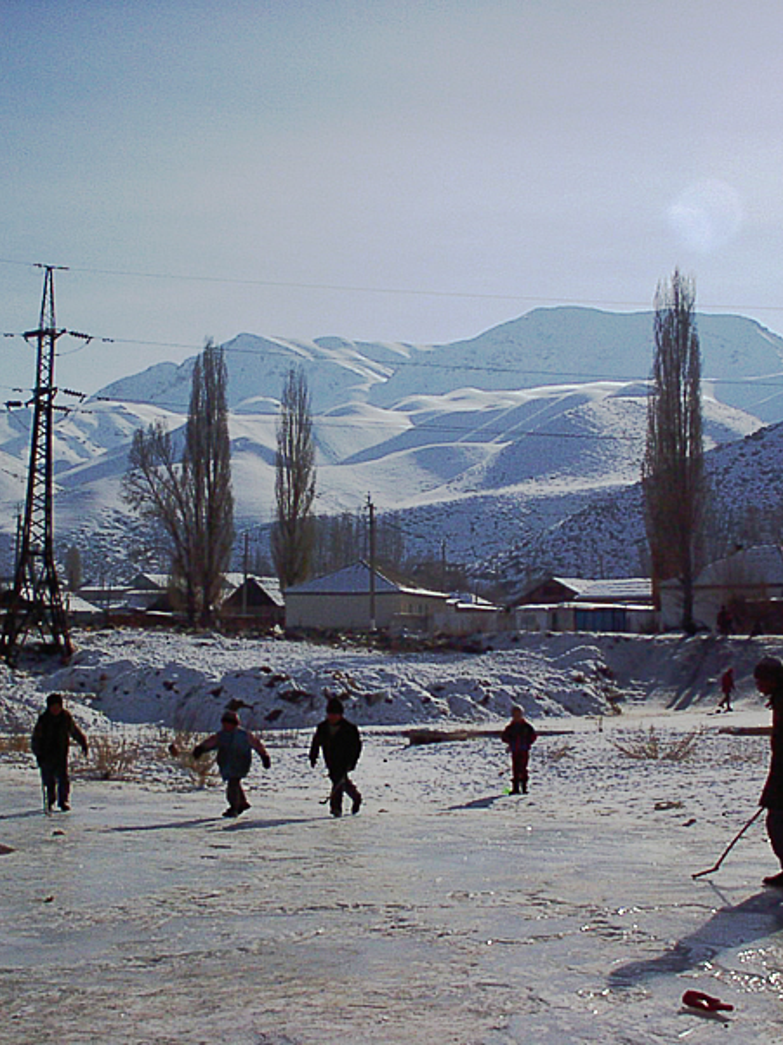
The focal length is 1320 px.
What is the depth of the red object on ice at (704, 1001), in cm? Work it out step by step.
Opposite edges: (681, 997), (733, 1008)
Physical size ≈ 26.0 cm
Apparent size = sqrt((733 - 681)^2 + (1008 - 997)^2) = 53 px
Distance from the camera = focal length * physical size / apparent size = 1320 * 26.0 / 53 = 647.5 cm
